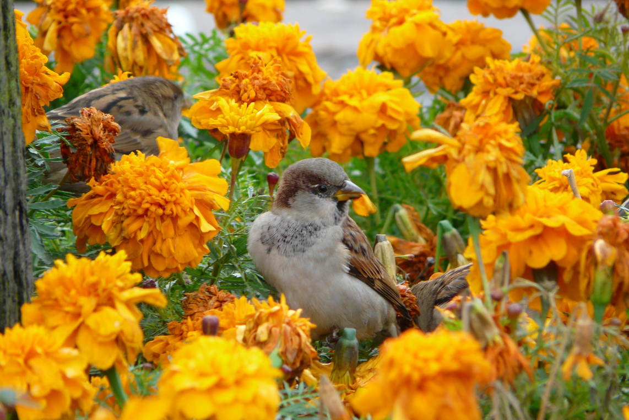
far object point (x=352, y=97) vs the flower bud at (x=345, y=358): point (x=352, y=97)
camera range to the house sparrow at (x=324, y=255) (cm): 47.8
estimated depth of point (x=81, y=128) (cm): 40.0
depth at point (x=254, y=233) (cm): 45.4
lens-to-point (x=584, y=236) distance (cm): 34.0
